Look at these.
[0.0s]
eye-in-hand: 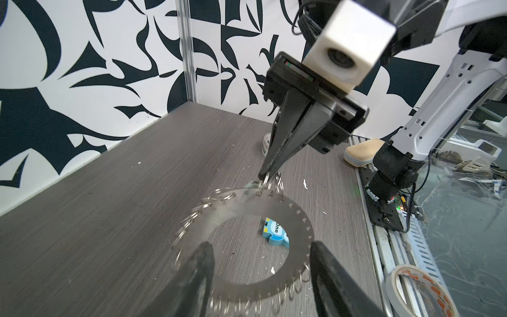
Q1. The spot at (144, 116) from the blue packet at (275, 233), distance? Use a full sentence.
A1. The real-world distance between the spot at (144, 116) and the blue packet at (275, 233) is approximately 590 mm.

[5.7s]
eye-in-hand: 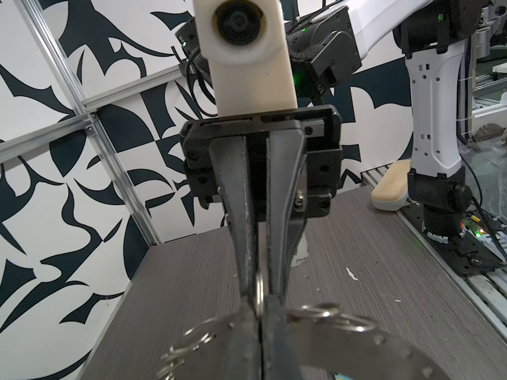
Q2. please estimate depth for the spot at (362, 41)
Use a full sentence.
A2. In this image, the depth of the spot at (362, 41) is roughly 259 mm.

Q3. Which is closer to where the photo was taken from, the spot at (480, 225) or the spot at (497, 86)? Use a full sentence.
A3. Between the spot at (480, 225) and the spot at (497, 86), the one closer to the camera is the spot at (480, 225).

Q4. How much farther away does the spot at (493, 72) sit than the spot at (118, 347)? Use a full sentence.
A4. Compared with the spot at (118, 347), the spot at (493, 72) is farther from the lens by 526 mm.

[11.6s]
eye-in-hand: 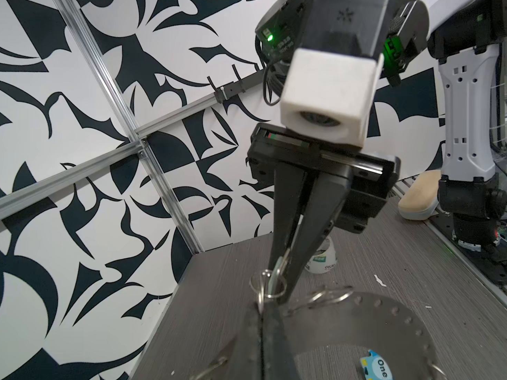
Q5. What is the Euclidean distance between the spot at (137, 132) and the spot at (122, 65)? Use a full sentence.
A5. The estimated distance from the spot at (122, 65) to the spot at (137, 132) is 189 mm.

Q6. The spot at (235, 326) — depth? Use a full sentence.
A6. The depth of the spot at (235, 326) is 519 mm.

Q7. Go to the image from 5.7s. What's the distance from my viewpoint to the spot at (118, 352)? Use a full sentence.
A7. The depth at the spot at (118, 352) is 545 mm.

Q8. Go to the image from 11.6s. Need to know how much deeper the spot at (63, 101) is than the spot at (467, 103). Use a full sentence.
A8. From the camera, the spot at (63, 101) is more distant than the spot at (467, 103) by 233 mm.

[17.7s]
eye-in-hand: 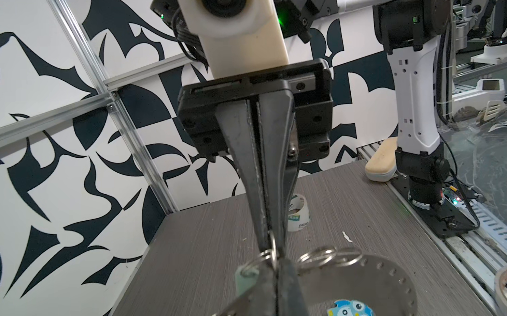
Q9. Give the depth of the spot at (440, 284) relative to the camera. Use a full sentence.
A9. The camera sees the spot at (440, 284) at a depth of 362 mm.

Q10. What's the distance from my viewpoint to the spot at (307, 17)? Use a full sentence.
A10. Measured from the camera, the spot at (307, 17) is 212 mm away.

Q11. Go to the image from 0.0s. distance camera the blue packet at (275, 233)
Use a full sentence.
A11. The z-distance from the camera to the blue packet at (275, 233) is 357 mm.

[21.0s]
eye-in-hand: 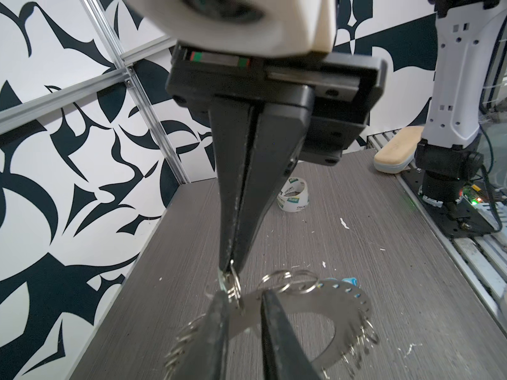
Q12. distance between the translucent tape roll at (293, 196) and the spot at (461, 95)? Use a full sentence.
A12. Going straight from the translucent tape roll at (293, 196) to the spot at (461, 95) covers 367 mm.

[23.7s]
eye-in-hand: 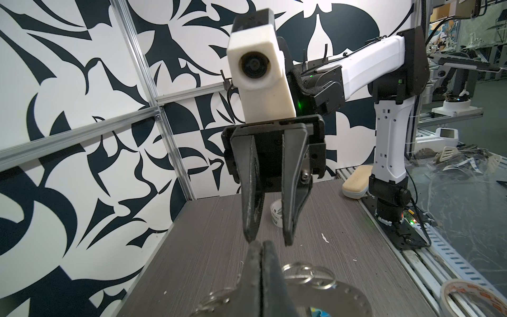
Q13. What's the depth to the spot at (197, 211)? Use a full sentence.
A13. The camera sees the spot at (197, 211) at a depth of 761 mm.

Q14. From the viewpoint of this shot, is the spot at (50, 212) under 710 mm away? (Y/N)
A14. Y

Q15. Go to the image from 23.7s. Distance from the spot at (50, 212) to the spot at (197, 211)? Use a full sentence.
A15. The distance of the spot at (197, 211) from the spot at (50, 212) is about 436 mm.

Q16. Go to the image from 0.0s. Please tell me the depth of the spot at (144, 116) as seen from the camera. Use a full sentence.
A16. The depth at the spot at (144, 116) is 632 mm.

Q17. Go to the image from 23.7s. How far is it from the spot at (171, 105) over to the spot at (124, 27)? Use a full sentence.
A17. distance from the spot at (171, 105) to the spot at (124, 27) is roughly 284 mm

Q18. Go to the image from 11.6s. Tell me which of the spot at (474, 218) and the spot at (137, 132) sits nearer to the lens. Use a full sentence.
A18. Between the spot at (474, 218) and the spot at (137, 132), the lens is nearest to the spot at (474, 218).

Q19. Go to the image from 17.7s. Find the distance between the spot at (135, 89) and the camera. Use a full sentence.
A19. The depth of the spot at (135, 89) is 744 mm.

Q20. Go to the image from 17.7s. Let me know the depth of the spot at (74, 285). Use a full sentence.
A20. Along the camera's viewing axis, the spot at (74, 285) is 554 mm out.

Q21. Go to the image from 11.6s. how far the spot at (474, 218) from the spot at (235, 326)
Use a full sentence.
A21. The estimated distance from the spot at (235, 326) to the spot at (474, 218) is 513 mm.

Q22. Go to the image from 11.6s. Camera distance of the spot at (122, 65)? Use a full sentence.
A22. The spot at (122, 65) has a depth from the camera of 710 mm.

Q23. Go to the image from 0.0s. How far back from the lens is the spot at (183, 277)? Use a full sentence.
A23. The distance between the camera and the spot at (183, 277) comes out to 68 mm.

